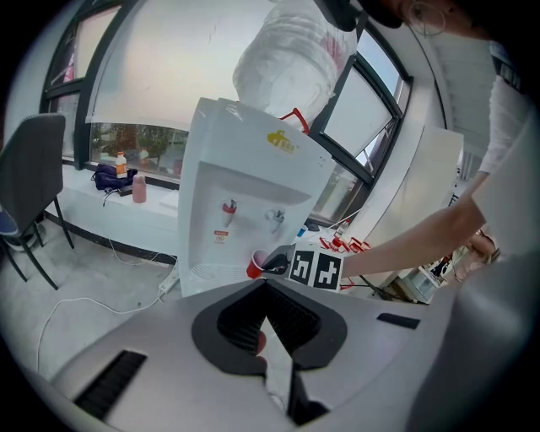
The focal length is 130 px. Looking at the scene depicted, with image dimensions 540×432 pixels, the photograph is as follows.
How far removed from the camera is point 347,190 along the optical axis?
1252mm

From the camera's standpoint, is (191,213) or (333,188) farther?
(333,188)

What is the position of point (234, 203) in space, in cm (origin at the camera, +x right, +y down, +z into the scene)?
(-6.5, -2.4, 22.6)

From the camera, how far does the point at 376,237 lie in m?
1.02

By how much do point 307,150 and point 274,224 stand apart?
16.3 cm

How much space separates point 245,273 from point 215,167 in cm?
31.7

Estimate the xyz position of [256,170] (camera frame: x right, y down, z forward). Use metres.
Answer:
(-0.022, -0.082, 0.212)

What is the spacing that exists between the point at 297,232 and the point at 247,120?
0.30m

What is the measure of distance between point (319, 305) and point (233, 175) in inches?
8.53

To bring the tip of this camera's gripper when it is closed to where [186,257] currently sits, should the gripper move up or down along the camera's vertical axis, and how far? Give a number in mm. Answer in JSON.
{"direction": "down", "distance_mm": 46}

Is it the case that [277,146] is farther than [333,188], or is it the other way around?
[333,188]

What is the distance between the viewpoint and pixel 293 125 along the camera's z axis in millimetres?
262

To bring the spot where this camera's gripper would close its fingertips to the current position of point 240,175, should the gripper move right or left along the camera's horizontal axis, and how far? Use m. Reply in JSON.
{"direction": "left", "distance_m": 0.059}

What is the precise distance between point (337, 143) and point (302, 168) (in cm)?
86.7

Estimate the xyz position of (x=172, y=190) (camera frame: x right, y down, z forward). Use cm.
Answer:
(-64.3, -17.8, 71.5)

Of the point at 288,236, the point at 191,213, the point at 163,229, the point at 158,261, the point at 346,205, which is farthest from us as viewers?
the point at 346,205

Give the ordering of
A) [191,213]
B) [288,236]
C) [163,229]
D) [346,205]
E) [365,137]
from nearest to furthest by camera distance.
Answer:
[191,213], [288,236], [163,229], [365,137], [346,205]

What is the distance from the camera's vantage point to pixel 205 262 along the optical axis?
0.34 metres

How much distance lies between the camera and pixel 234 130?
0.17 meters

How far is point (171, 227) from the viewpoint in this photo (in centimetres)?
56.6

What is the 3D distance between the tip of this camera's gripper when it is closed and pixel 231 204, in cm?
15.6

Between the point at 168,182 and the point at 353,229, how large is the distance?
5.674 ft

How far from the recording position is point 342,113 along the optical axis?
77.5cm

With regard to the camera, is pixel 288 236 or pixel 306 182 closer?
pixel 306 182

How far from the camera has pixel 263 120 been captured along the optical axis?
170 mm

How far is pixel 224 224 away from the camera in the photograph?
29.1 cm

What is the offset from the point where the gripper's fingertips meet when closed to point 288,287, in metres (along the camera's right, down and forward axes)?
(0.006, 0.001, -0.019)
